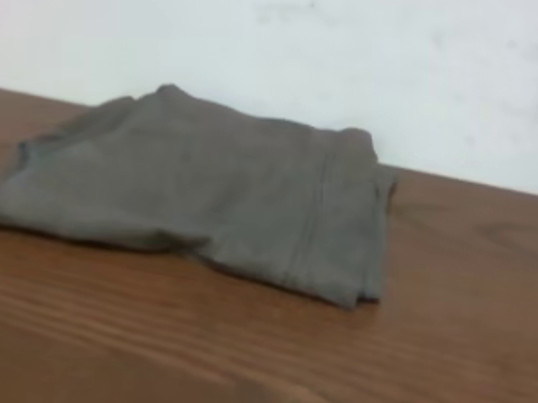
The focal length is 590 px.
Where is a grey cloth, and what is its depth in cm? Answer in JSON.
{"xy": [163, 174], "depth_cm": 48.9}
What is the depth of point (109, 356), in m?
0.34
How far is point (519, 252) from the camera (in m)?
0.49
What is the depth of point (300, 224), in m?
0.44
